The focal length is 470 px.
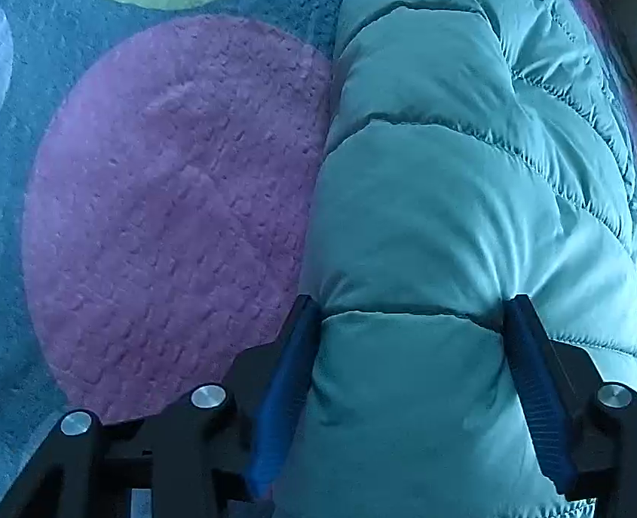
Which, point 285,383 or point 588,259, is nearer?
point 285,383

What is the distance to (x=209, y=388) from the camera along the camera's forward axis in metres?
0.085

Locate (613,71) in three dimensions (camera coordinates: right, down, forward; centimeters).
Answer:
(52.7, -33.4, 67.3)

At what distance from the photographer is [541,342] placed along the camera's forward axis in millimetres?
88

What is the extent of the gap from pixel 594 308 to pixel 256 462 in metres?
0.107

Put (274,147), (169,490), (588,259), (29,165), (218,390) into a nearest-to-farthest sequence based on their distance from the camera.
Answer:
(169,490)
(218,390)
(29,165)
(588,259)
(274,147)

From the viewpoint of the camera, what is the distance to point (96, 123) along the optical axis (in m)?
0.118

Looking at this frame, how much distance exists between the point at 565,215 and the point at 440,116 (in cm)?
5.1

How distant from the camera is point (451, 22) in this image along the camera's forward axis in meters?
0.131

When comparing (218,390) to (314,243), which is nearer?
(218,390)

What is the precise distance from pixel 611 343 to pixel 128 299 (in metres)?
0.142

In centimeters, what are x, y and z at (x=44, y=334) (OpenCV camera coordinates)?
(-6.9, 2.1, 10.2)

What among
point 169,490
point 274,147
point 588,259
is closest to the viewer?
point 169,490

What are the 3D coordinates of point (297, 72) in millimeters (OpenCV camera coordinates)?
(-10, -73, 175)

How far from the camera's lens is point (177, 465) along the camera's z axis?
67 millimetres

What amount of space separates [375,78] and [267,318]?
3.17 inches

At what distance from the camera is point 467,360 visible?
3.74 inches

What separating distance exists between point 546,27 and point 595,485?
0.593 ft

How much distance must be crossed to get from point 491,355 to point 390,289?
0.027m

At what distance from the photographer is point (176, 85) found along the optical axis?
0.451 feet

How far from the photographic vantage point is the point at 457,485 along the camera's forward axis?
87 mm

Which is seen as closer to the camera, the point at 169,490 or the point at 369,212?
the point at 169,490

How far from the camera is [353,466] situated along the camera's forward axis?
0.307 ft
